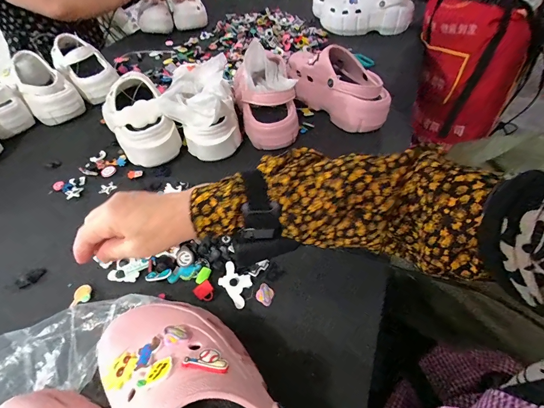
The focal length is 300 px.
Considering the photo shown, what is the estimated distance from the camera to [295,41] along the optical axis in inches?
35.27

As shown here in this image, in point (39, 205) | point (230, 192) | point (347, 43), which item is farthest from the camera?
point (347, 43)

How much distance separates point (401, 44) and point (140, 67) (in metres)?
0.829

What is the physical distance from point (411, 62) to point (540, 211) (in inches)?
38.60

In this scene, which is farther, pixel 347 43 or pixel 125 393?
pixel 347 43

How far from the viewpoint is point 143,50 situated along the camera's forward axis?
96.7cm

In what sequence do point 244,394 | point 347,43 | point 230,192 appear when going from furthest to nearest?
point 347,43 > point 230,192 > point 244,394

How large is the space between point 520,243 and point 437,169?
0.263ft

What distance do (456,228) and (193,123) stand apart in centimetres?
41.9

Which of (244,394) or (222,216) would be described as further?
(222,216)

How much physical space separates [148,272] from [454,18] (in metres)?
0.942

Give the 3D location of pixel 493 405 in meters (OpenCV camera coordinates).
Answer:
(0.176, 0.160, 0.235)

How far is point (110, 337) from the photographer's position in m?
0.269

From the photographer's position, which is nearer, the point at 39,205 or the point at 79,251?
the point at 79,251

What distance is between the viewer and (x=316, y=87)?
613 millimetres

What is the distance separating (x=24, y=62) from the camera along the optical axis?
2.185ft

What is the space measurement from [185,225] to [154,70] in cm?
75.0

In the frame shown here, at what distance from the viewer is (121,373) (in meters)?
0.239

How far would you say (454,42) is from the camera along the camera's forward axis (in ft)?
2.798

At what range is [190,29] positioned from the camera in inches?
41.77

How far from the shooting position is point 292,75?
66.2cm

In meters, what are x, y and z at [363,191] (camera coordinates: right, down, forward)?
(0.086, -0.012, 0.280)

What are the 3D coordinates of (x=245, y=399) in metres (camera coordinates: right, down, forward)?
(-0.019, 0.141, 0.214)
